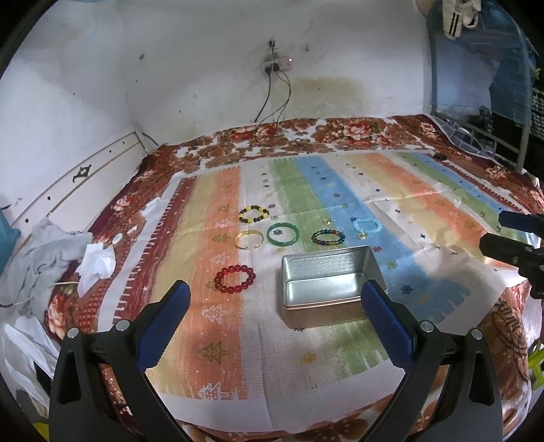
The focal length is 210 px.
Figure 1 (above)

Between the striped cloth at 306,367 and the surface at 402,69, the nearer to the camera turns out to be the striped cloth at 306,367.
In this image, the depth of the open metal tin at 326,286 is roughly 337mm.
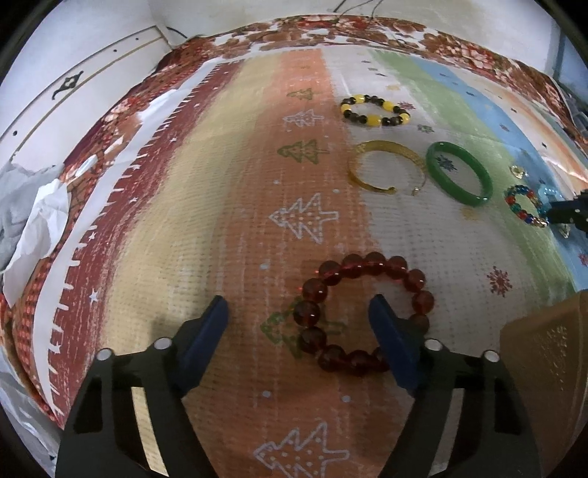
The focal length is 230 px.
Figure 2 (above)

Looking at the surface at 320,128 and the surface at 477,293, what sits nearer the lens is the surface at 477,293.
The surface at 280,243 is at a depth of 133mm.
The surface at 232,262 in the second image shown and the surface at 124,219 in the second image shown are 127mm apart.
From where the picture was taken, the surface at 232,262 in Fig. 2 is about 128mm away.
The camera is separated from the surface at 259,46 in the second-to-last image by 897mm.
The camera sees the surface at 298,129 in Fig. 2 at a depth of 203mm.
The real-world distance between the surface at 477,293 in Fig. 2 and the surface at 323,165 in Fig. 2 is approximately 145mm.
